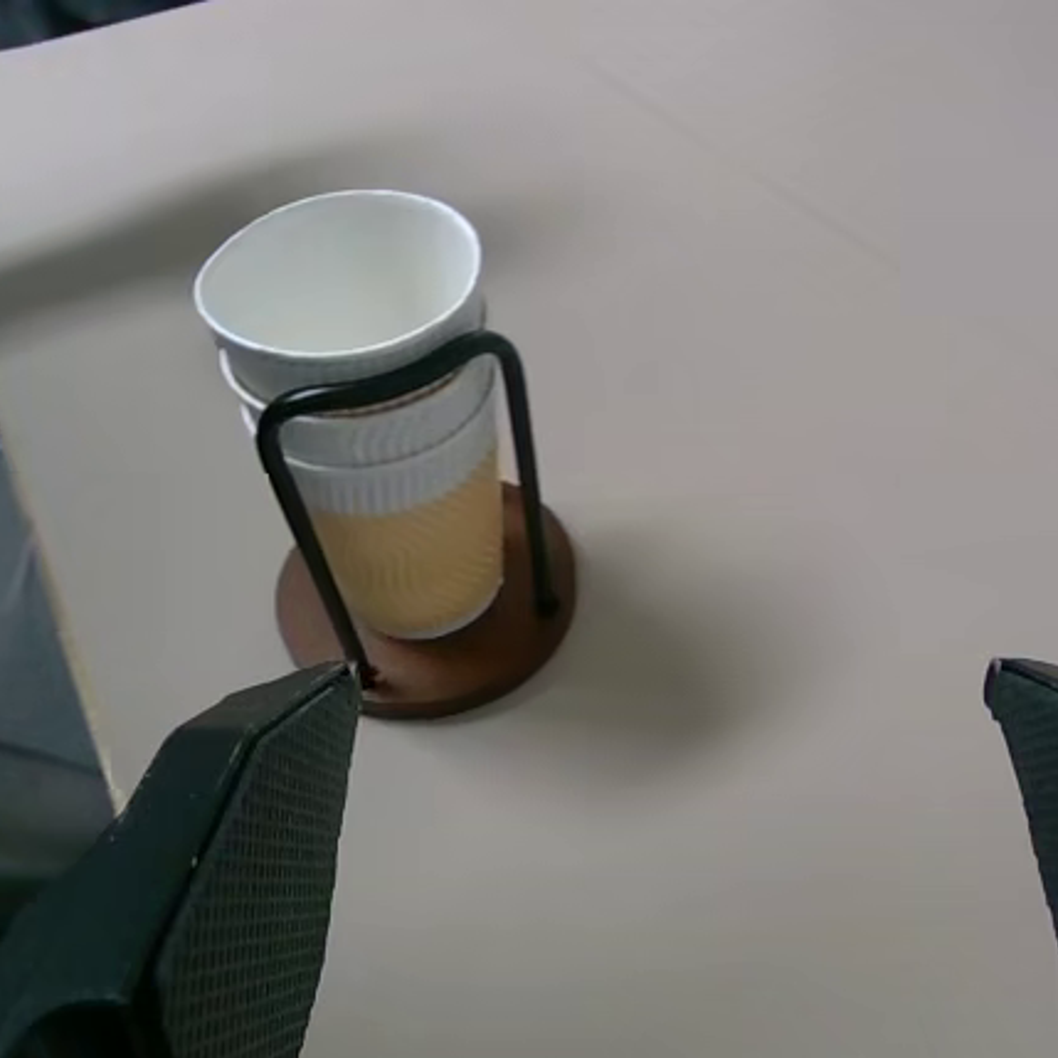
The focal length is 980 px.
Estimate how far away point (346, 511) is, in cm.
25.5
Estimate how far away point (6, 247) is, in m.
0.506
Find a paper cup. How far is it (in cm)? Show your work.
Pixel: (341, 284)
Edges: (202, 320), (480, 253)
Size in the image = √((480 − 202)² + (320 − 253)²) = 286 px
Real size ≈ 7.1 cm
Distance = focal length × real size ÷ size in the image = 980 × 7.1 ÷ 286 = 24.3 cm
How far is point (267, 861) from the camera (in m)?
0.074
